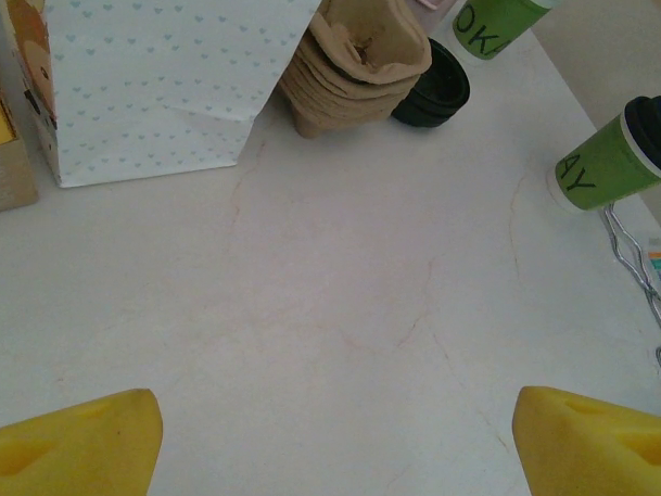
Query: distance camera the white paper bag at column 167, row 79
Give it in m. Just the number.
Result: 0.209
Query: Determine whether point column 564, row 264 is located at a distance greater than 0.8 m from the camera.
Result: Nope
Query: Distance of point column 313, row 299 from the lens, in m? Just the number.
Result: 0.292
